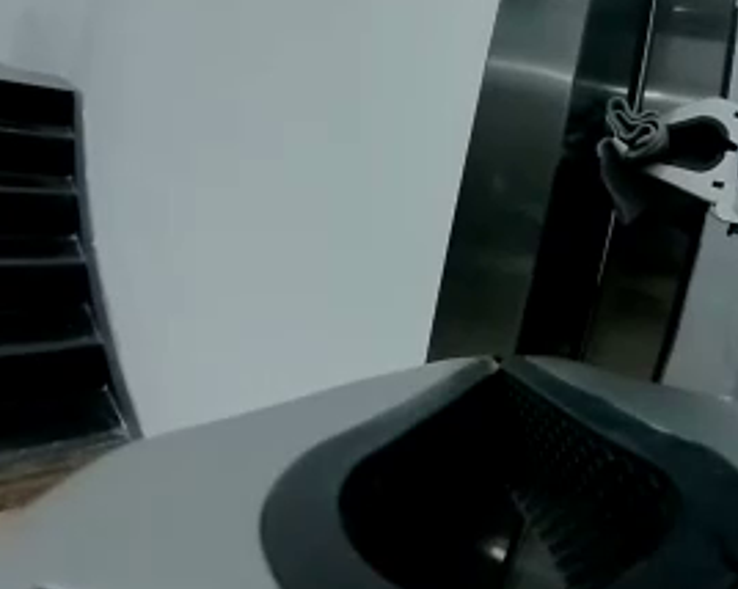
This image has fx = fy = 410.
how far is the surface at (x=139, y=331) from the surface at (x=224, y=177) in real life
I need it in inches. approximately 24.4in
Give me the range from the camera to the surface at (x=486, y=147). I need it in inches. approximately 11.4in
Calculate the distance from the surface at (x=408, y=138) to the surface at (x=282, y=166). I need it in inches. approximately 8.5in
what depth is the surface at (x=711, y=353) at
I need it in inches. approximately 14.8in
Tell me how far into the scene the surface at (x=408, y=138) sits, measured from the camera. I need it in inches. approximately 15.1in
